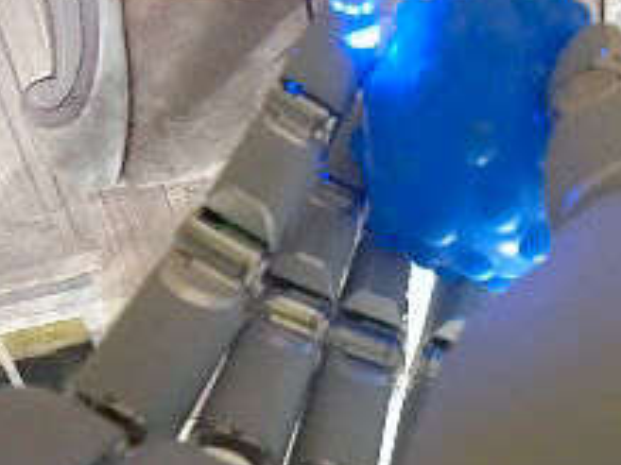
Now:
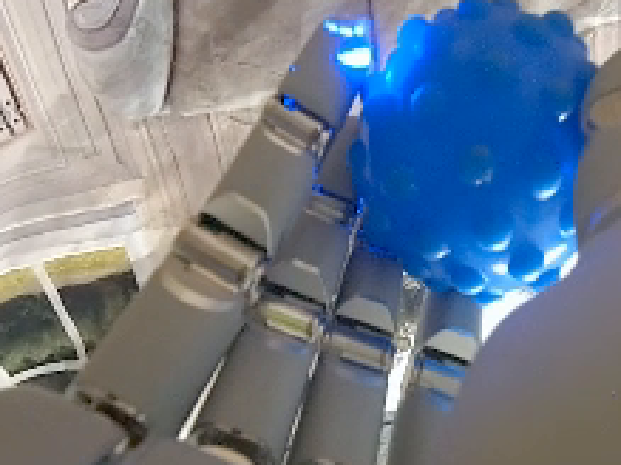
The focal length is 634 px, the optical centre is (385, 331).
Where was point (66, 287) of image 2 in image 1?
[24, 359]
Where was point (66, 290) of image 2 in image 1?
[24, 362]
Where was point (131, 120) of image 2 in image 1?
[88, 193]
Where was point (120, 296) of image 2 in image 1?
[79, 366]
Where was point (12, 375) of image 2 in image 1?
out of view
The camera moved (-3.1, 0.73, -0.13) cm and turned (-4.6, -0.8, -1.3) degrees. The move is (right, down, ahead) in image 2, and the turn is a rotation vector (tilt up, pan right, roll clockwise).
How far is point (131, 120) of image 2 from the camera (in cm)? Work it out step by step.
In image 1: (88, 193)
Lens distortion: small, but non-square pixels can throw off triangulation
Depth ≈ 56.9 cm
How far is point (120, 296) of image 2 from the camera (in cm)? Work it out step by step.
In image 1: (79, 366)
Lens distortion: small
Corrected for the turn = (79, 366) rotated by (4.6, 0.8, 1.3) degrees = (90, 308)
Shift in x = 90 - 120 = -30 px
Pixels from centre = 90 - 385 = -295 px
Depth = (focal length * move right - pixels from centre * move ahead) / shift = (634 * (-3.1) - (-295) * (-0.13)) / (-30) = (-1965.4 - 38.35) / (-30) = -2003.75 / (-30) = 66.8 cm
